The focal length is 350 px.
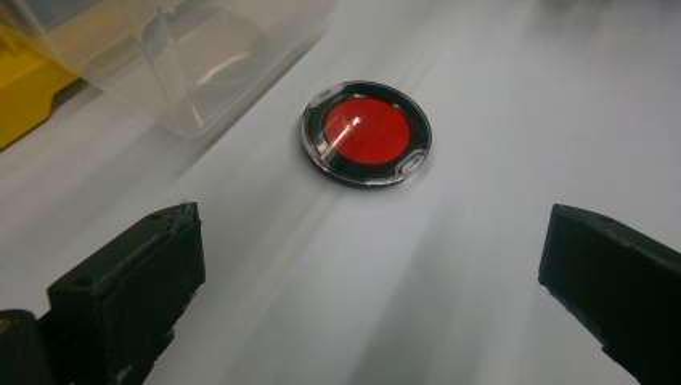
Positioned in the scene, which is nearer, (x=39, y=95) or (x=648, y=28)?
(x=39, y=95)

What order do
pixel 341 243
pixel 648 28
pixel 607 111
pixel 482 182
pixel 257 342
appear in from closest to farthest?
1. pixel 257 342
2. pixel 341 243
3. pixel 482 182
4. pixel 607 111
5. pixel 648 28

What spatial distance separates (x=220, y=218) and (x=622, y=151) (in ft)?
0.69

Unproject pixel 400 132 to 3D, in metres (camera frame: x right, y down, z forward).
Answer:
(0.029, -0.030, 0.170)

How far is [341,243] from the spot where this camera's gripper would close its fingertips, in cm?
3.7

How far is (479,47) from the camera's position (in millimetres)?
224

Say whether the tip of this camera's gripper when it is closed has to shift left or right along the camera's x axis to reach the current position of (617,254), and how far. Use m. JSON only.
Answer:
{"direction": "right", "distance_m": 0.047}

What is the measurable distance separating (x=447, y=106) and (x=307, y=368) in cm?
14.9

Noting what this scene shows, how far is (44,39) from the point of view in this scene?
0.438 feet

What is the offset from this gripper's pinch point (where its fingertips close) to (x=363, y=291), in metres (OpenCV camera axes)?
(-0.001, 0.031, 0.023)

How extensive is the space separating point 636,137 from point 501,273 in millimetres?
126

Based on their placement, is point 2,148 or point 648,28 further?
point 648,28

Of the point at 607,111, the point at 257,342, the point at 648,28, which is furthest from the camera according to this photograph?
the point at 648,28

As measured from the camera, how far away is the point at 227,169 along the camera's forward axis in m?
0.16

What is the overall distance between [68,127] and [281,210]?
0.11 metres

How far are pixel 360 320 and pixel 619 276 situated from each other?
8.4cm

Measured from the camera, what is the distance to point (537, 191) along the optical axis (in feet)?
0.55

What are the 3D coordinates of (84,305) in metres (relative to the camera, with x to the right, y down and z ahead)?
(-0.040, 0.017, 0.053)

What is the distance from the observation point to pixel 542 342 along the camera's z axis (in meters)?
0.13

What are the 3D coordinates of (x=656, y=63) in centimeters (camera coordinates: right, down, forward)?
(20.7, -8.5, 22.8)

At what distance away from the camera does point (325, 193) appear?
0.519 feet

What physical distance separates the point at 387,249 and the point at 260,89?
0.362 ft

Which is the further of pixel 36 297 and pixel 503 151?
pixel 503 151

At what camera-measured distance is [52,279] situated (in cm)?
12.8

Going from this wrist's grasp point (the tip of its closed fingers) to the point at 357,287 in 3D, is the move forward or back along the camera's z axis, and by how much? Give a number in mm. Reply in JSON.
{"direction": "forward", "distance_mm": 24}

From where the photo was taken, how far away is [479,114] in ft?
0.63

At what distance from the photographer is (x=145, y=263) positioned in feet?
0.21
